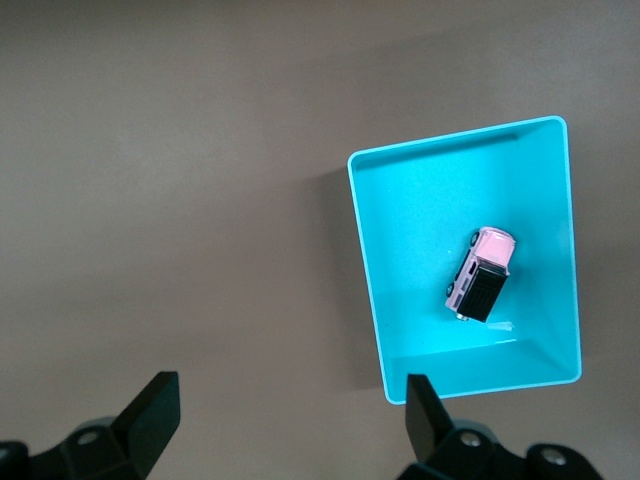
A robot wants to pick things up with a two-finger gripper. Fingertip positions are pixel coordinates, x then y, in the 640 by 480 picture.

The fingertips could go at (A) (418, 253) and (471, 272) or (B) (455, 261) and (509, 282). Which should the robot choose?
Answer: B

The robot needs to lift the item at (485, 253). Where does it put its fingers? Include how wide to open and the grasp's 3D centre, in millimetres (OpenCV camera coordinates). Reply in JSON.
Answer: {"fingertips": [[451, 262], [506, 291]], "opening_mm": 85, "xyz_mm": [214, 48, 527]}

